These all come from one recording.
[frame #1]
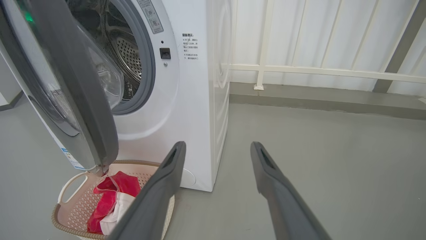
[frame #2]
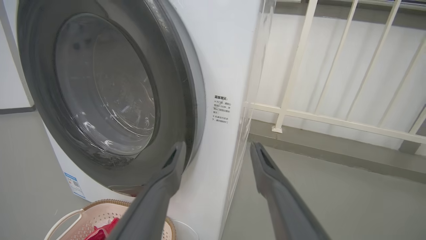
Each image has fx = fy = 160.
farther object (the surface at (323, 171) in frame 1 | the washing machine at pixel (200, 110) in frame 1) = surface at (323, 171) in frame 1
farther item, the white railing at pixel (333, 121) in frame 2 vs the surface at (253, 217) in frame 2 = white railing at pixel (333, 121) in frame 2
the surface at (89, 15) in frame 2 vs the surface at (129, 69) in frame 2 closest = surface at (89, 15) in frame 2
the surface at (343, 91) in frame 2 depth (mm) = 1065
